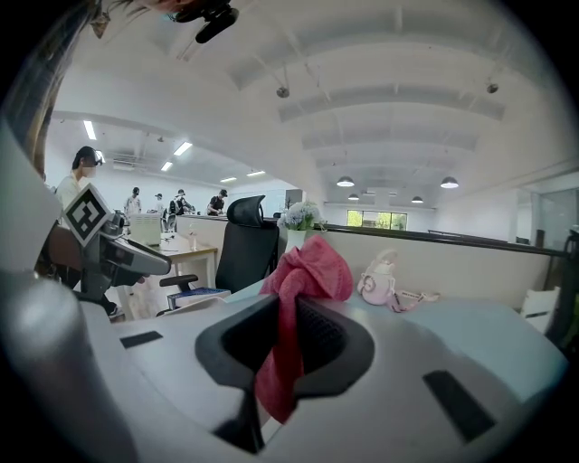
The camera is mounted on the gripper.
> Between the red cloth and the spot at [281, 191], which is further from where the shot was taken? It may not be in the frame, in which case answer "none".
the spot at [281, 191]
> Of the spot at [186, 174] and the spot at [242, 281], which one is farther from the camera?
The spot at [186, 174] lies farther out.
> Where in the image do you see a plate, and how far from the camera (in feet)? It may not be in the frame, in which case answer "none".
none
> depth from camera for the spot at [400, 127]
About 7.5 feet.
